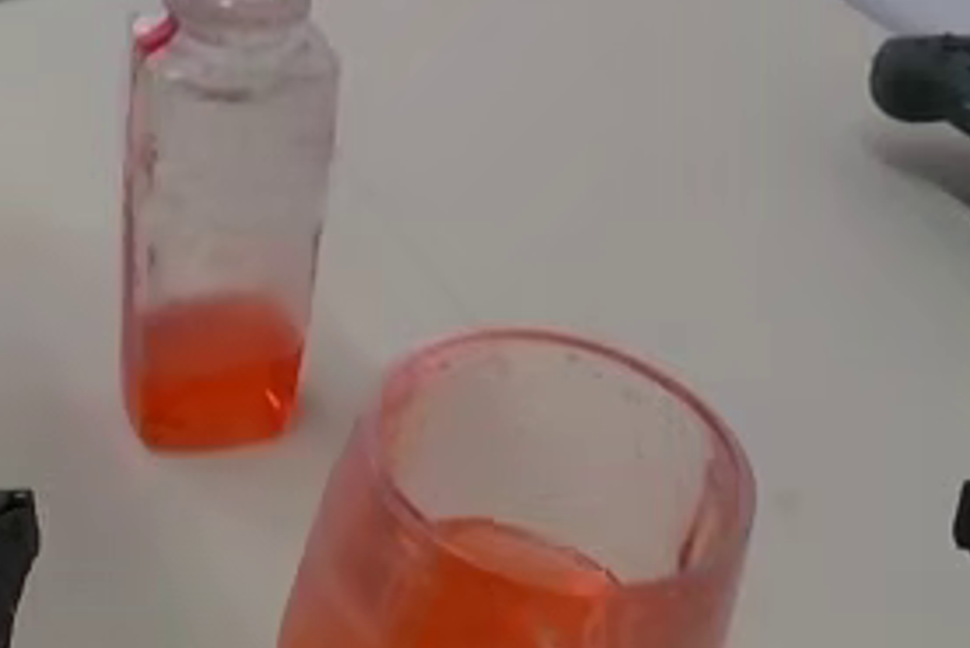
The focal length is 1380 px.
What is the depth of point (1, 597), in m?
0.095
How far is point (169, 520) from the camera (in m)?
0.419
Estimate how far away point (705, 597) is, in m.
0.210
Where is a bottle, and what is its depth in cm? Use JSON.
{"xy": [229, 120], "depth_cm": 37.5}
